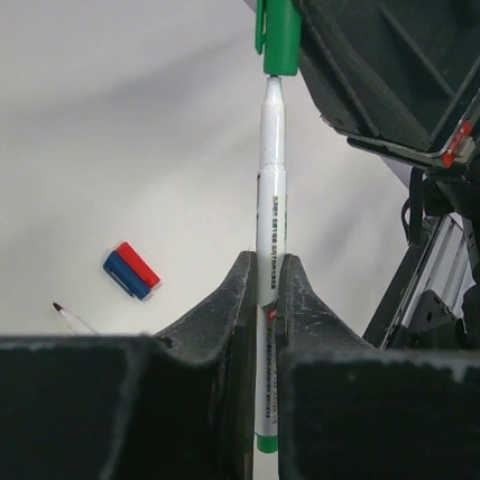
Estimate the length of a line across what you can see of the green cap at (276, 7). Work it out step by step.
True span ≈ 1.3 cm
Edge pixels: (256, 6), (297, 9)
Span in pixels = √((297 − 256)² + (9 − 6)²) = 41 px
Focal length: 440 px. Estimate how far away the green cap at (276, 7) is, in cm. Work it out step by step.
Depth = focal length × true span / span in pixels = 440 × 1.3 / 41 = 14.0 cm
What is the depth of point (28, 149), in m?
0.333
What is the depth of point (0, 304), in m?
0.271
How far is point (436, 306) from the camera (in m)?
0.541
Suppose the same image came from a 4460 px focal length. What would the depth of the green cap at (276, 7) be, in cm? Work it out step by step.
Depth = focal length × true span / span in pixels = 4460 × 1.3 / 41 = 141.4 cm
